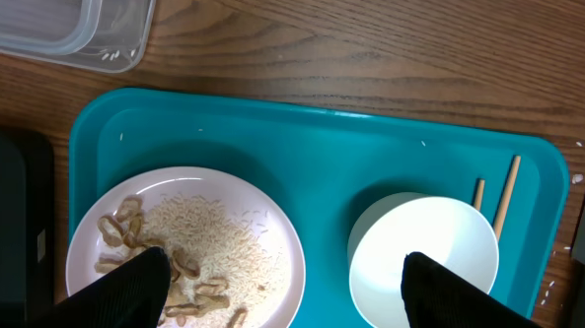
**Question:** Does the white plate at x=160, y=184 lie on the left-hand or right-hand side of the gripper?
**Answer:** Left, judging by the image.

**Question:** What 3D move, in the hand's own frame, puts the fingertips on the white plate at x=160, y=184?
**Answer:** The gripper should go 10.0 cm to the left, 6.3 cm down and 14.5 cm forward.

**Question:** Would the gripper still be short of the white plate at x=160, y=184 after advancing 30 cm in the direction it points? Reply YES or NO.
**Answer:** NO

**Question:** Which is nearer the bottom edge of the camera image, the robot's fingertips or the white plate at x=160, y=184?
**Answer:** The robot's fingertips are closer to the bottom edge than the white plate at x=160, y=184.

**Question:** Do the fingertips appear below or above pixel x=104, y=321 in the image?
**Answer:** The fingertips appear above pixel x=104, y=321 in the image.

